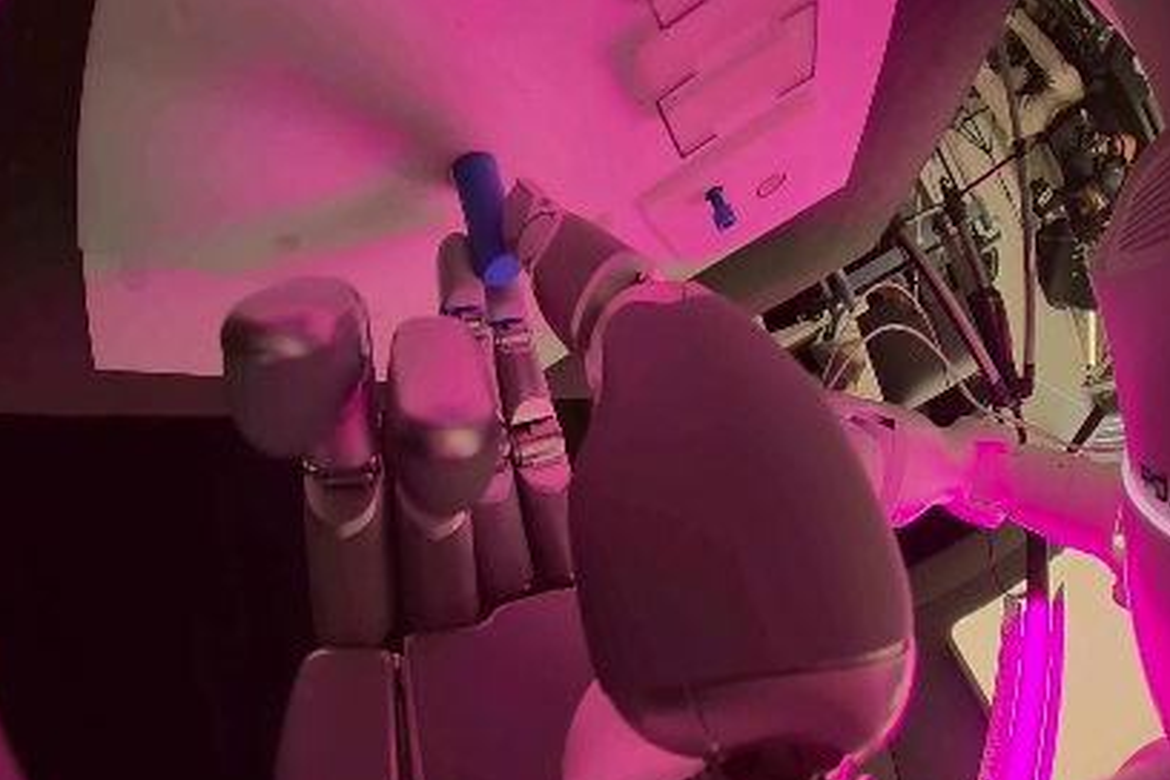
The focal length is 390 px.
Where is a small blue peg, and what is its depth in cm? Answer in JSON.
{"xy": [483, 210], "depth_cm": 12.4}
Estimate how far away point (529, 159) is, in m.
0.152
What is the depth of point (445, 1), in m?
0.083
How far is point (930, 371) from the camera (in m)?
1.188
